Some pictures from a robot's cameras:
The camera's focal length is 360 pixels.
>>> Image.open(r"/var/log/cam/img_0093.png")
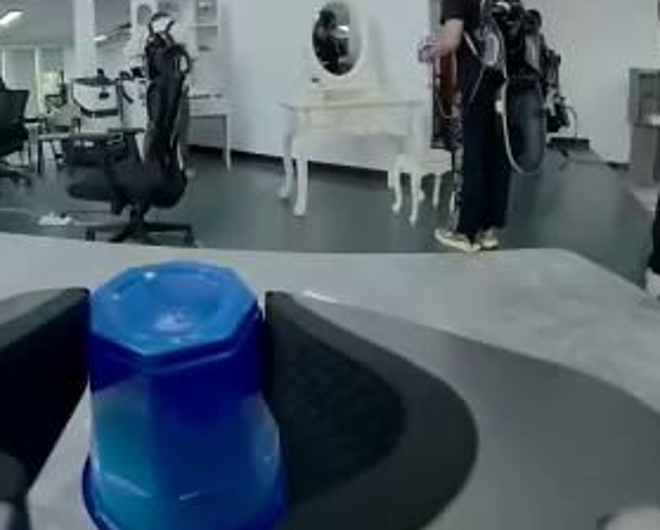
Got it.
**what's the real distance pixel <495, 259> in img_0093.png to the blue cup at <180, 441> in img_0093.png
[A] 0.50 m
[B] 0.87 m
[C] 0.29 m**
A

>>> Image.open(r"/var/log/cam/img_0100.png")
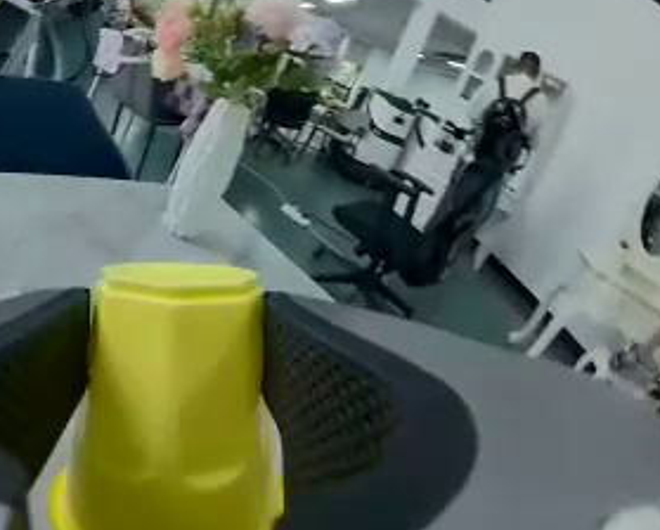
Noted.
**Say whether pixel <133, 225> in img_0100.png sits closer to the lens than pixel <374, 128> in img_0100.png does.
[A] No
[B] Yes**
B

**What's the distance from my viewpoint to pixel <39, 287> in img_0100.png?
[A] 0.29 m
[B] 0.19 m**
A

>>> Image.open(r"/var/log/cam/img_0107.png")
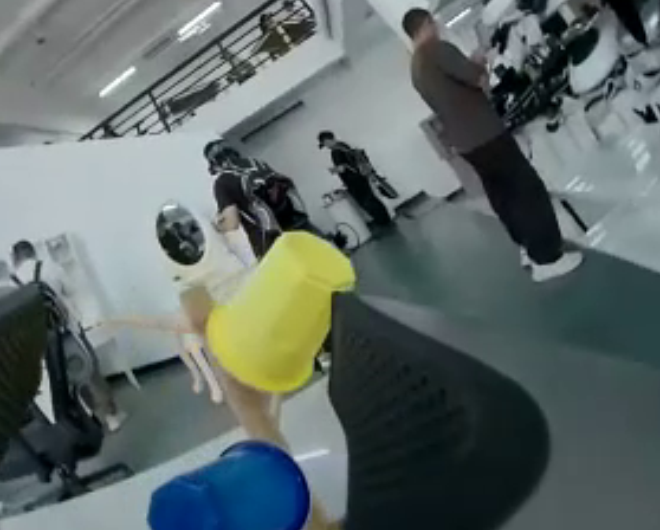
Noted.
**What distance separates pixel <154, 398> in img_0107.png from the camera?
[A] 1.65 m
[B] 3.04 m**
B

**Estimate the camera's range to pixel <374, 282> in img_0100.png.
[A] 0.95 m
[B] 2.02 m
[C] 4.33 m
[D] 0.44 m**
B

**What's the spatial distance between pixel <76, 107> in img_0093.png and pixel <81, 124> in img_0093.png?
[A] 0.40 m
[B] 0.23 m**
B

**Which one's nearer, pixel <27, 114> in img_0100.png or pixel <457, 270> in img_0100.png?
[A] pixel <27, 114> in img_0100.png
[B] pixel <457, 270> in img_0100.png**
A

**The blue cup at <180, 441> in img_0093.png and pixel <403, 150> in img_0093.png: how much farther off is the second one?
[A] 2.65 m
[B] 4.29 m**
A

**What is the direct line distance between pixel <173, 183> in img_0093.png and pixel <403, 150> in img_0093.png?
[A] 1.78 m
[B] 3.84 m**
A

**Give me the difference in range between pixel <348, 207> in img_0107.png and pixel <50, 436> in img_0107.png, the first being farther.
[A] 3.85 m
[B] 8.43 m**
A

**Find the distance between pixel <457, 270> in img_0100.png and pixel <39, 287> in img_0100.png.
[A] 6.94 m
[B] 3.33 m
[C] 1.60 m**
B

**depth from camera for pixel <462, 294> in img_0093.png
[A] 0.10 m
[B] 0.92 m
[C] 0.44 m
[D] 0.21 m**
C

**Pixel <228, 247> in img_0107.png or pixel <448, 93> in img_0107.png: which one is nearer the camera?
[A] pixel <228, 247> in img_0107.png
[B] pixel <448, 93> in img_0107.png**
B

